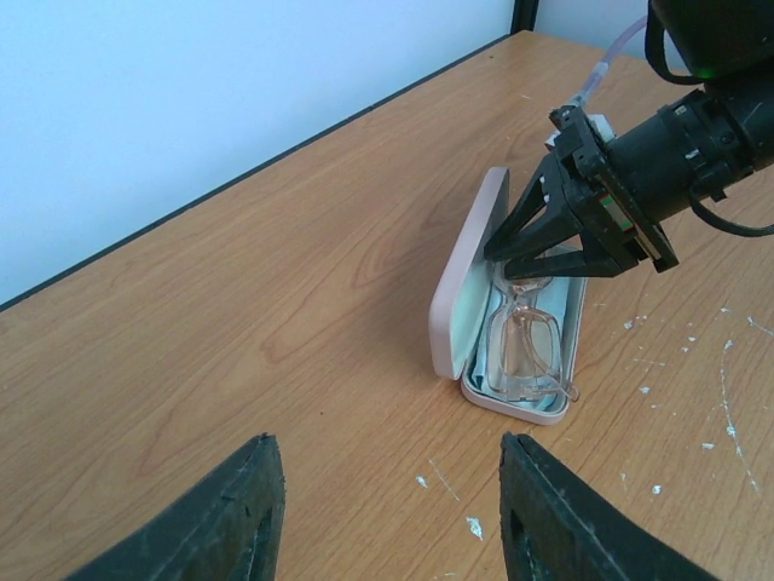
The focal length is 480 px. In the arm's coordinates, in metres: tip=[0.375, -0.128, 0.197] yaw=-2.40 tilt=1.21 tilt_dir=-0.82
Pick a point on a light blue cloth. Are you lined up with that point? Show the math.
Light blue cloth: at (481, 363)
Where the gripper would land if lowered vertically: below the picture
Gap right in the picture: about 0.057 m
Gap up in the picture: about 0.145 m
Picture right, in the arm's axes = (cos(yaw), sin(yaw)) = (cos(-2.40), sin(-2.40)) = (-0.737, -0.675)
Picture up, in the arm's axes = (-sin(yaw), cos(yaw)) = (0.675, -0.737)
Move = gap right * picture right + gap up * picture up = 0.057 * (-0.737, -0.675) + 0.145 * (0.675, -0.737) = (0.056, -0.145) m
New position = tip + move = (0.375, -0.128) + (0.056, -0.145) = (0.431, -0.273) m
Distance to move = sqrt(0.056^2 + (-0.145)^2) = 0.155 m
Lined up (within 0.02 m)? 0.155 >= 0.02, so no
